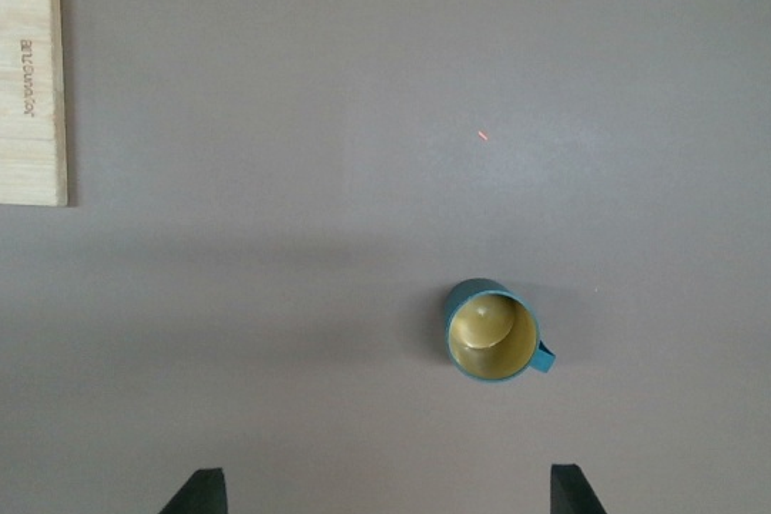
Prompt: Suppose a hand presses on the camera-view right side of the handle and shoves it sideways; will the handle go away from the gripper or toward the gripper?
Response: toward the gripper

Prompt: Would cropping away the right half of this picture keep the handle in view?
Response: no

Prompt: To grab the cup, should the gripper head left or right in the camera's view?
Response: right

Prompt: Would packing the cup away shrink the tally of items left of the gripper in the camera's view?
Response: no

